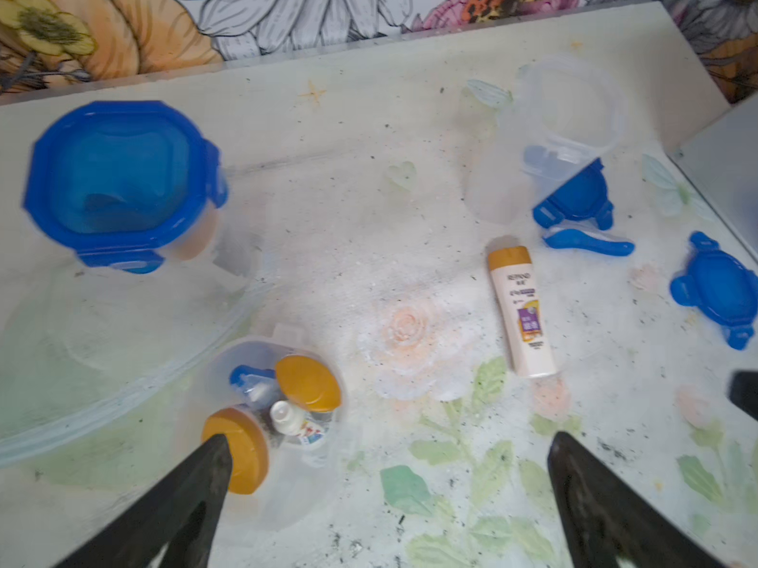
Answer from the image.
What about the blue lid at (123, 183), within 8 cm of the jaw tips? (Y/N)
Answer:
N
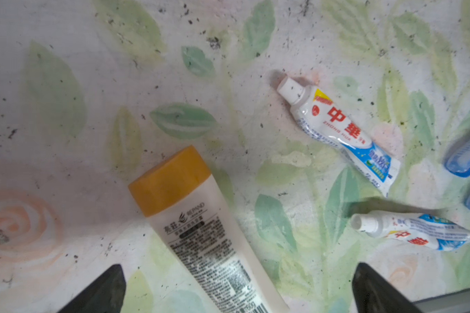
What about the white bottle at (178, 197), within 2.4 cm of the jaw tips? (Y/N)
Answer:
N
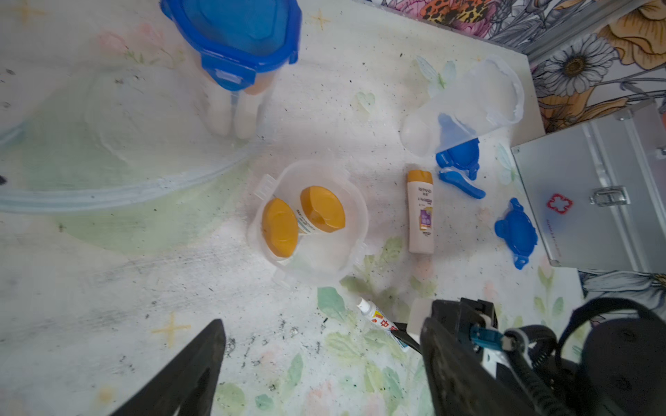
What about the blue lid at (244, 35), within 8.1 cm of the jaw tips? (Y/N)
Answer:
N
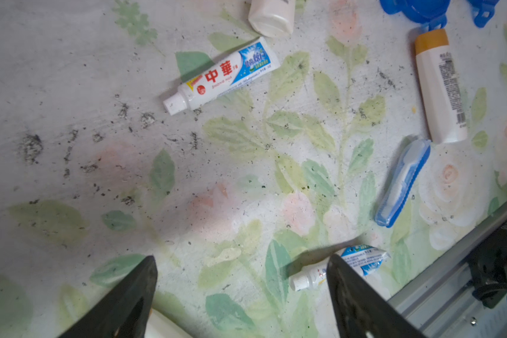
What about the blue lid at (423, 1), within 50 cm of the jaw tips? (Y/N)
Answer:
Y
